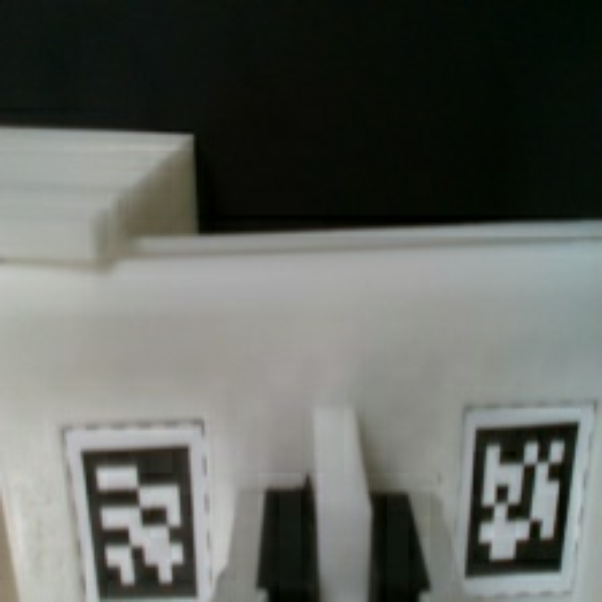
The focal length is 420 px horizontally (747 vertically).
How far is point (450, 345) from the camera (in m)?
0.07
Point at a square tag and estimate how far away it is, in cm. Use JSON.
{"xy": [141, 493], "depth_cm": 7.7}
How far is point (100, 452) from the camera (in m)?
0.07
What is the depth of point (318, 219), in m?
0.13
